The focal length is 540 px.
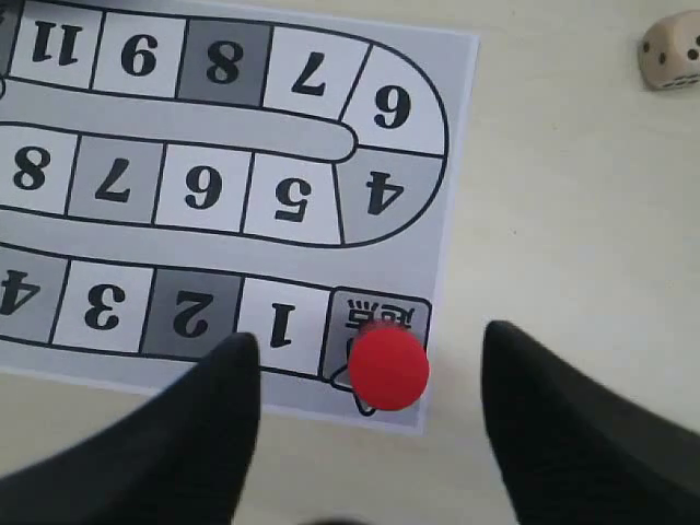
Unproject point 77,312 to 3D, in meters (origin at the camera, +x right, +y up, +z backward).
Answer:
(-0.141, -0.037, -0.281)

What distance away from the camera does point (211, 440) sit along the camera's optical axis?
0.275 ft

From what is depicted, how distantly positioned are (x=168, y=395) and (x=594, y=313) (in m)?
0.24

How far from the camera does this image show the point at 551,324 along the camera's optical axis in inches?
10.88

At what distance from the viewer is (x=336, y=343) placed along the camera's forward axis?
27.7 cm

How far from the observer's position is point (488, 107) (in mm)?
286

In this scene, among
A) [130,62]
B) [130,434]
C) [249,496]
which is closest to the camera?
[130,434]

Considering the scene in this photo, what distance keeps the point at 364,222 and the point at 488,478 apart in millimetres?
142

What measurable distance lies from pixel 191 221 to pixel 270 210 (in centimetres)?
4.2

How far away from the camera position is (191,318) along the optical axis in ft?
0.92

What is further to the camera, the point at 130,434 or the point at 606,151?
the point at 606,151

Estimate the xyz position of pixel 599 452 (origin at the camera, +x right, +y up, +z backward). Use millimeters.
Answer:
(31, -26, -67)

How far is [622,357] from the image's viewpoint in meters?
0.27

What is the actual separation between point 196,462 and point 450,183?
0.23 meters

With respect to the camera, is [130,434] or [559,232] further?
[559,232]

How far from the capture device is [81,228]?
0.936ft

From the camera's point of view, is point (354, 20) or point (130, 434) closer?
point (130, 434)

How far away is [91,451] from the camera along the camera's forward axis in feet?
0.23

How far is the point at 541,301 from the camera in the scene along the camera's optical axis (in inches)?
10.91

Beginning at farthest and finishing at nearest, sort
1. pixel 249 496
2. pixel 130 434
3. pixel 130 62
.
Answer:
1. pixel 130 62
2. pixel 249 496
3. pixel 130 434

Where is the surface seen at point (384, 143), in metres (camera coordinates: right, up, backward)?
(0.019, 0.052, -0.285)

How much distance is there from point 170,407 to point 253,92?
23.2cm

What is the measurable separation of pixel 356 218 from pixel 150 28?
151 mm
